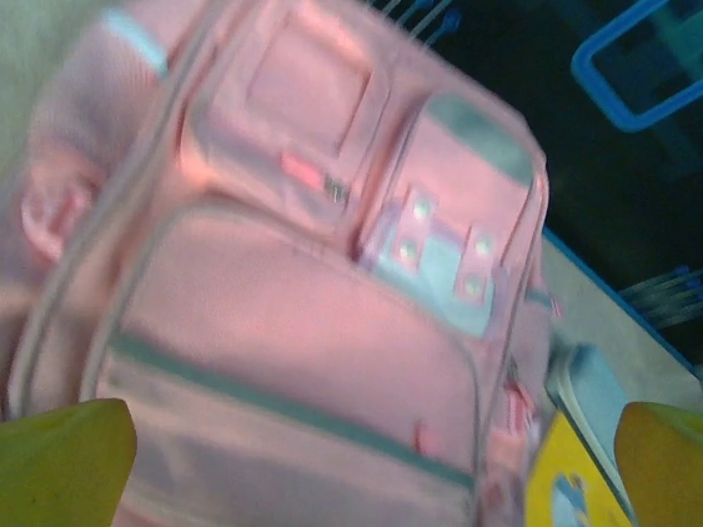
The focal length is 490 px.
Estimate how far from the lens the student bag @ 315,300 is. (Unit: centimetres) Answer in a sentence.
The distance from the camera to the student bag @ 315,300 is 26.9 cm.
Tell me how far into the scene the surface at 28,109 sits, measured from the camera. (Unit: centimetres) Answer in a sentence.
The estimated depth of the surface at 28,109 from the camera is 26.5 cm.
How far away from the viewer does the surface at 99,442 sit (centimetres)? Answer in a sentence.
Relative to the camera, the surface at 99,442 sits at a depth of 8.6 cm.
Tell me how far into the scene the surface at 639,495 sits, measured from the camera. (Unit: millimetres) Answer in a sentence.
In this image, the depth of the surface at 639,495 is roughly 86 mm.
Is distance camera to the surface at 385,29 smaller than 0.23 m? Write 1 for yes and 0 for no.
0
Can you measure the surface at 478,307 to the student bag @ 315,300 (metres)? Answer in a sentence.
The actual distance between the surface at 478,307 and the student bag @ 315,300 is close to 0.136 m.
